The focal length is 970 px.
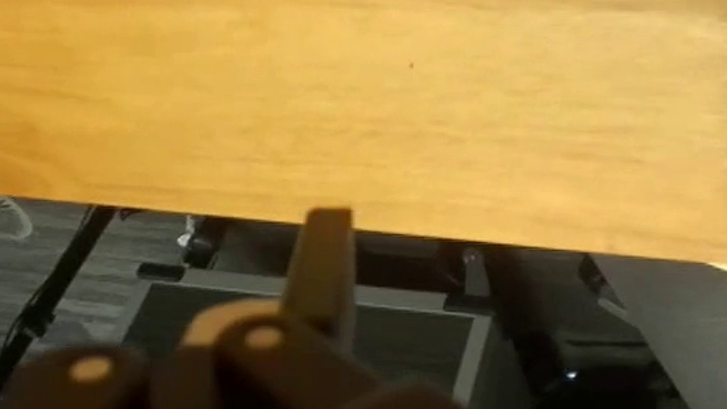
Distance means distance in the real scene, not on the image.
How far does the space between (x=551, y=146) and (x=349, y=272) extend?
0.26 metres

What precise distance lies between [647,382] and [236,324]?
182.3 cm

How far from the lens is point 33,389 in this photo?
0.353ft

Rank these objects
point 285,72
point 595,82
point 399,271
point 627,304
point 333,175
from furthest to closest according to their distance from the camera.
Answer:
point 399,271
point 627,304
point 333,175
point 285,72
point 595,82

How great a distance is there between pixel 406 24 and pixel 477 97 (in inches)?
1.67

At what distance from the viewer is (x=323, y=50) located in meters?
0.38

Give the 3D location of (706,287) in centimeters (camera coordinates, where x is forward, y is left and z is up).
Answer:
(82.8, -29.8, -7.2)

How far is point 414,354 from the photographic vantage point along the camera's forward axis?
157.1 centimetres

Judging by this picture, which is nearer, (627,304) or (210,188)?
(210,188)

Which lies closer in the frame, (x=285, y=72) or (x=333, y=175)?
(x=285, y=72)

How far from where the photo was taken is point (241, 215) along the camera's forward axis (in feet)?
1.62

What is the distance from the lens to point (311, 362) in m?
0.11

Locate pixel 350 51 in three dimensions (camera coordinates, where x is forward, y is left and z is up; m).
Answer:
(0.372, 0.005, 0.059)

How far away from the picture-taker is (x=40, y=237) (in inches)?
89.00

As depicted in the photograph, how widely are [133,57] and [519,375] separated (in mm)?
1444

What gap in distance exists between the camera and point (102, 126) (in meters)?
0.47

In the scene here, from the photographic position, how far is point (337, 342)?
0.13 m

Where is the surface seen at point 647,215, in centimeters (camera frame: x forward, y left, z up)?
(39.5, -11.8, -0.4)

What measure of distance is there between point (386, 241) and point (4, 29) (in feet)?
4.61

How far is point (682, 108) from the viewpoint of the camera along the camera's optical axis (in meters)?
0.34

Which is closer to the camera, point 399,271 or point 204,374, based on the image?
point 204,374

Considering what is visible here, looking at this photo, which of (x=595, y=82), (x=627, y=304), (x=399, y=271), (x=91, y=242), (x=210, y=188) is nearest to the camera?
(x=595, y=82)

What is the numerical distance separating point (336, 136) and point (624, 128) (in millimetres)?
126
